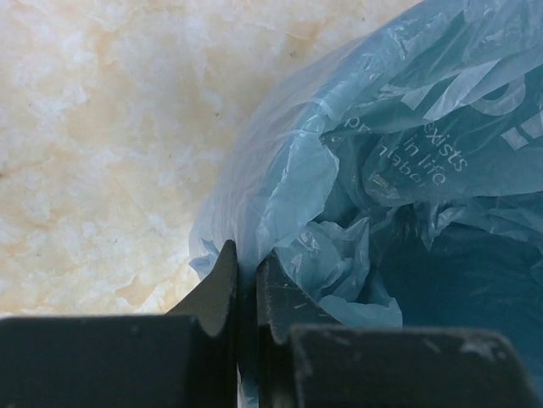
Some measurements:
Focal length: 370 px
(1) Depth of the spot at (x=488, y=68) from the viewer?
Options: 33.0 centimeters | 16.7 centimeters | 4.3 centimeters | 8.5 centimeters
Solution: 16.7 centimeters
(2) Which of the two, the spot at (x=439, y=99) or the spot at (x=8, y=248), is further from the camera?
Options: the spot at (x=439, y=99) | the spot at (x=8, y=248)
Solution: the spot at (x=8, y=248)
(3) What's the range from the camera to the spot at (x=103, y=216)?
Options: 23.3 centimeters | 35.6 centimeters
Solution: 35.6 centimeters
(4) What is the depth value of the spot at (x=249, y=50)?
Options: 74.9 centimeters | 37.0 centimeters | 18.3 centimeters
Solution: 37.0 centimeters
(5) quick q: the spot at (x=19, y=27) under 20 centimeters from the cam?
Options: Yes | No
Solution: No
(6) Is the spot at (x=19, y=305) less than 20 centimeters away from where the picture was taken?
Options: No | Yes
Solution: No
